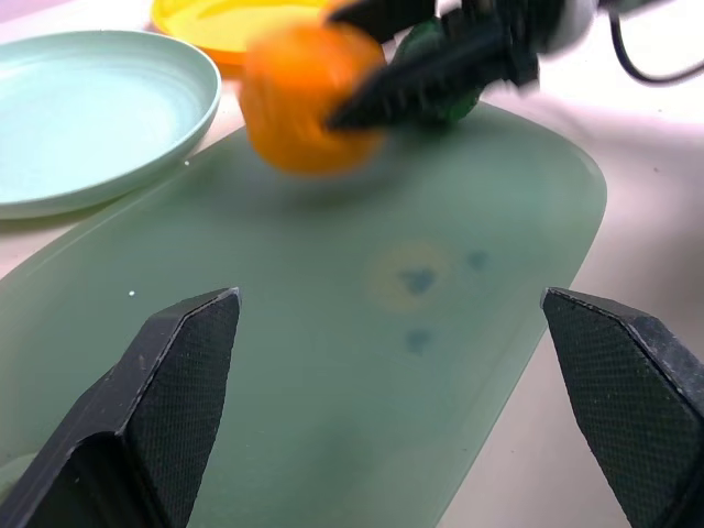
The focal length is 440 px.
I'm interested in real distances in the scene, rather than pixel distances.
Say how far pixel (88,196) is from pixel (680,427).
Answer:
24.5 centimeters
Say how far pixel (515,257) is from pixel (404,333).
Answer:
7.1 centimeters
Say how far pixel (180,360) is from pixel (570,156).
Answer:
26.2 centimeters
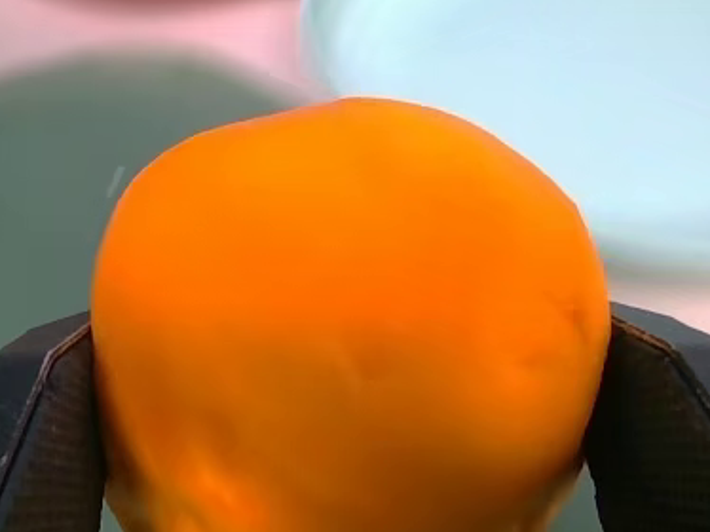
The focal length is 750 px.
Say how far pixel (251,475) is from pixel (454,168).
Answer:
3.8 centimeters
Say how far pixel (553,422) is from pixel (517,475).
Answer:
0.6 centimeters
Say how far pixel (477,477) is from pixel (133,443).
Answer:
3.5 centimeters
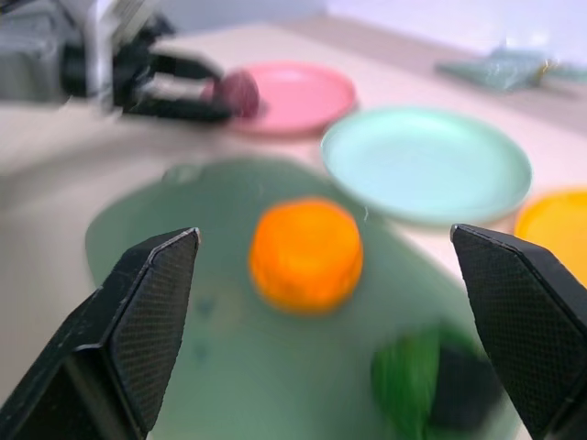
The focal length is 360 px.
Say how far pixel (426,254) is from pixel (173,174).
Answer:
23.9 centimeters
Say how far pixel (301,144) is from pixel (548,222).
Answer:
23.8 centimeters
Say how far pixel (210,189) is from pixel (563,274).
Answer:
29.4 centimeters
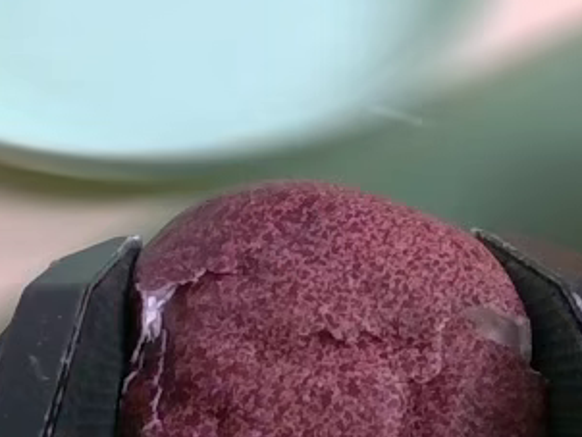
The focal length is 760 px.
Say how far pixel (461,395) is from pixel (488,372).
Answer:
0.4 centimeters
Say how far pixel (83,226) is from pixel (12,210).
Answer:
1.9 centimeters
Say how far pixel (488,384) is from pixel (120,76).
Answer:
15.5 centimeters
